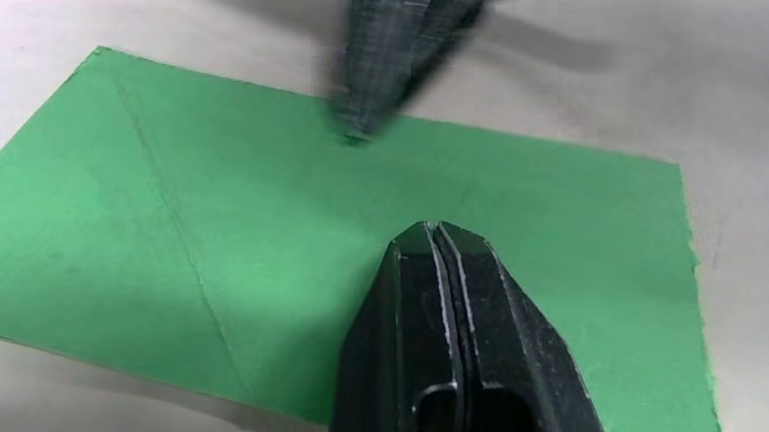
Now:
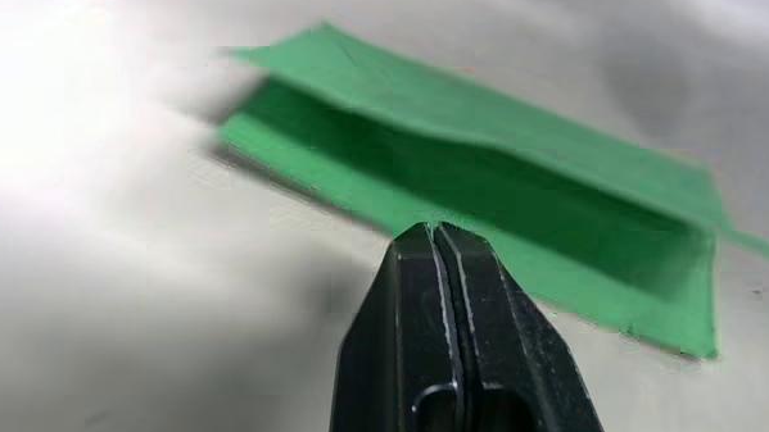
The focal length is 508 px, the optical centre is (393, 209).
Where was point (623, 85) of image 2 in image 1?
[542, 48]
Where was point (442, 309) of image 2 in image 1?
on the gripper
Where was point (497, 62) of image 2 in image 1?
hidden
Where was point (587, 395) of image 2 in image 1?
on the gripper
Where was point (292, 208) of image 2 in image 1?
[19, 360]
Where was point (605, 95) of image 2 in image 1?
[519, 67]
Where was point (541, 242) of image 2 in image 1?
hidden
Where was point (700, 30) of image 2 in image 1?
out of view
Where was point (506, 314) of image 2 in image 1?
on the gripper
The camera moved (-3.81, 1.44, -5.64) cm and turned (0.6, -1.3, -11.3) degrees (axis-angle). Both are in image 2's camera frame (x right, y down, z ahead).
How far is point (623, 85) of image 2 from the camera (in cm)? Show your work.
In image 1: (542, 48)
Lens distortion: small
Without the rotation = (542, 48) rotated by (-0.6, 1.3, 11.3) degrees = (582, 86)
Shift in x = 582 - 623 = -41 px
Pixels from centre = 582 - 393 = 189 px
Depth = (focal length * move right - pixels from centre * move ahead) / shift = (508 * (-3.81) - 189 * (-5.64)) / (-41) = (-1935.48 - (-1065.96)) / (-41) = -869.52 / (-41) = 21.2 cm
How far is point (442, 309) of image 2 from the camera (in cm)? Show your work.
In image 1: it moves with the camera, so can't triangulate
Depth by eye ≈ 6.7 cm
